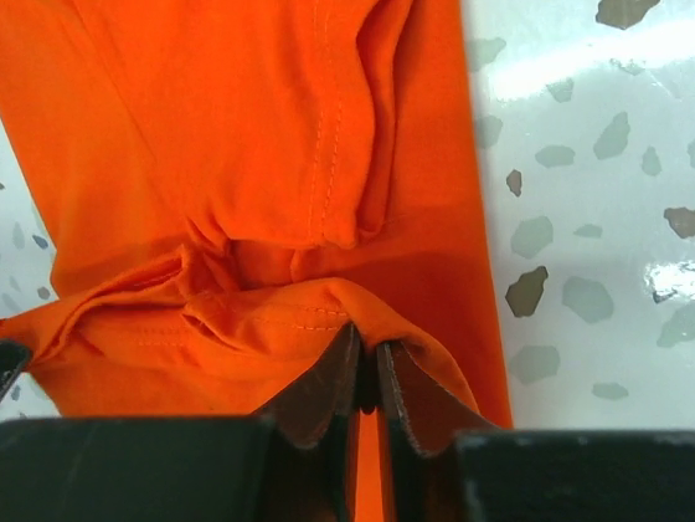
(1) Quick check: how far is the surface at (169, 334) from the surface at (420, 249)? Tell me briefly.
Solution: It comes to 11.0cm.
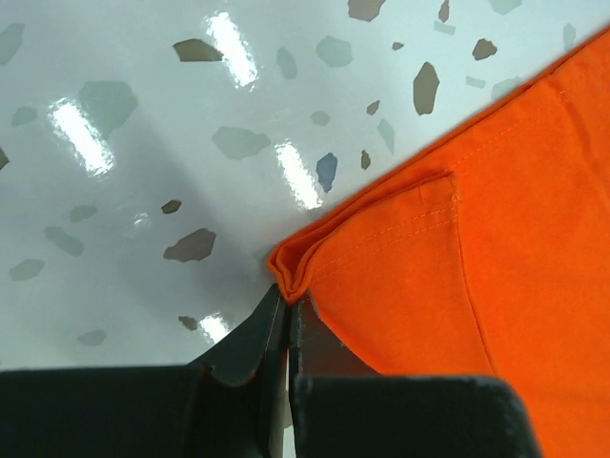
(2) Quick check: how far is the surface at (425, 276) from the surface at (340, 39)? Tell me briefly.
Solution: It comes to 10.9cm.
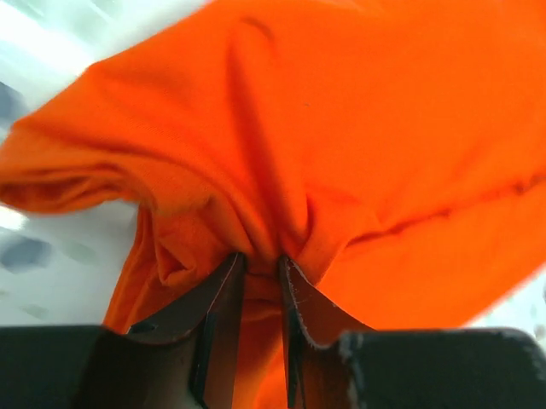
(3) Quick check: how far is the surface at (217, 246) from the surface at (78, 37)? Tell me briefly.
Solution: It comes to 8.8cm.
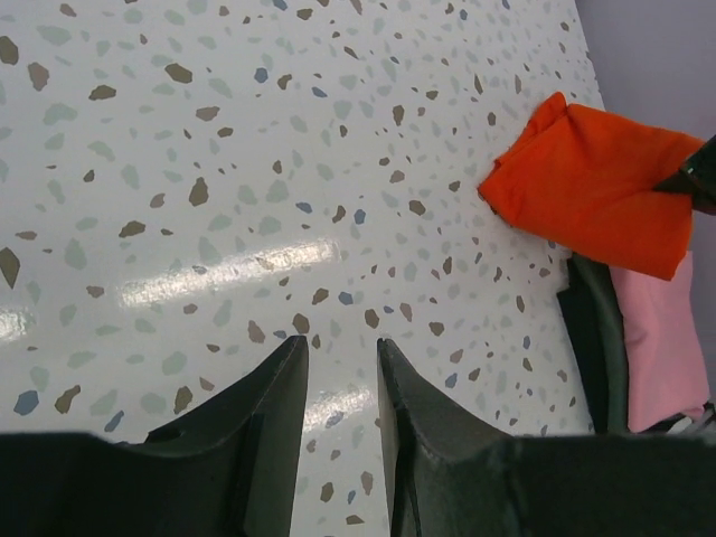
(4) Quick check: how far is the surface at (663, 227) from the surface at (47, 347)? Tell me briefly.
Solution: It comes to 52.3cm.
